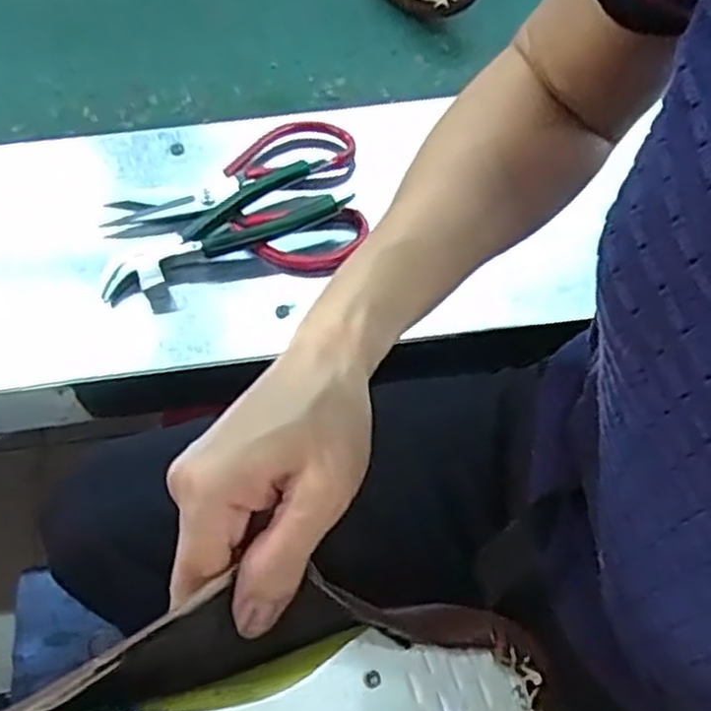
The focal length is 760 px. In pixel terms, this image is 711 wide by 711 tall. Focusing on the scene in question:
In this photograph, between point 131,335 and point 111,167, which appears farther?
point 111,167

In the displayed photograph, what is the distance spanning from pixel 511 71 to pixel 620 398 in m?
0.20

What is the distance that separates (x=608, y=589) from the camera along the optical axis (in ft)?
1.08

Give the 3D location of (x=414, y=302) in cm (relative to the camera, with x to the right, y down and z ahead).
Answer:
(2.5, -2.3, 33.5)

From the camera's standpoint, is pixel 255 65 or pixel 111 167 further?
pixel 255 65

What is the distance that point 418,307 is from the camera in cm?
33.8

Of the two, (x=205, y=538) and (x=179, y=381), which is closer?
(x=205, y=538)

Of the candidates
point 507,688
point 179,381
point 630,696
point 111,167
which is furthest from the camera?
point 111,167

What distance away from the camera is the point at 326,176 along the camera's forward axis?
0.61 metres

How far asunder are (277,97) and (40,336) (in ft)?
1.02

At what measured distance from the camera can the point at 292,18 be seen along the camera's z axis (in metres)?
0.75

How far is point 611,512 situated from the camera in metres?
0.30

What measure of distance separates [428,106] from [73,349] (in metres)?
0.36

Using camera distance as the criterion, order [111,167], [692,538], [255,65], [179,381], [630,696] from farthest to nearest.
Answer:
[255,65], [111,167], [179,381], [630,696], [692,538]

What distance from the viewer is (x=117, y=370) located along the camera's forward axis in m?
0.52

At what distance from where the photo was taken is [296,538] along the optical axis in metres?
0.27

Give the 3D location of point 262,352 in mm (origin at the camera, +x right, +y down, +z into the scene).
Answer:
(-66, -2, 530)

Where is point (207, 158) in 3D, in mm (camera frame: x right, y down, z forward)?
(-119, -157, 607)

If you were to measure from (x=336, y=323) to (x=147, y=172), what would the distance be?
1.200ft

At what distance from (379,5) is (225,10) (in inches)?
6.16

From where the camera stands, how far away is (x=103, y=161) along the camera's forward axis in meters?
0.60

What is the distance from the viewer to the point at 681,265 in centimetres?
20.5

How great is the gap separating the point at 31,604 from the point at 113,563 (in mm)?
555
